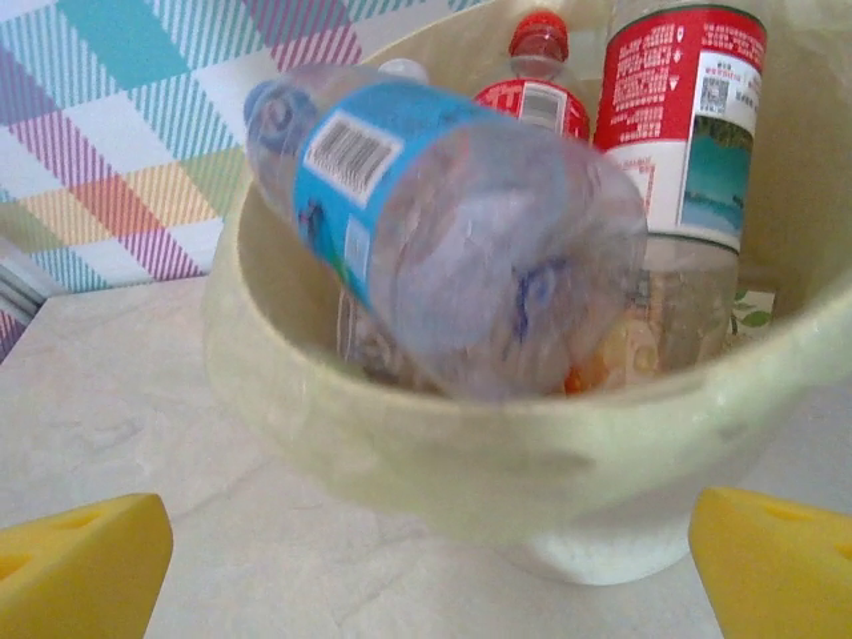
Is the blue-labelled bottle at (486, 236) on the gripper's line, within 0.81 inches? (Y/N) N
how far forward must the claw go to be level with the red-labelled bottle at (534, 87)
Give it in inches. Approx. 7.3 inches
Does the red-labelled bottle at (534, 87) sit on the left-hand side of the gripper in this picture? (Y/N) N
How far to go forward till I'm level with the blue-labelled bottle at (486, 236) in inches? Approx. 1.7 inches
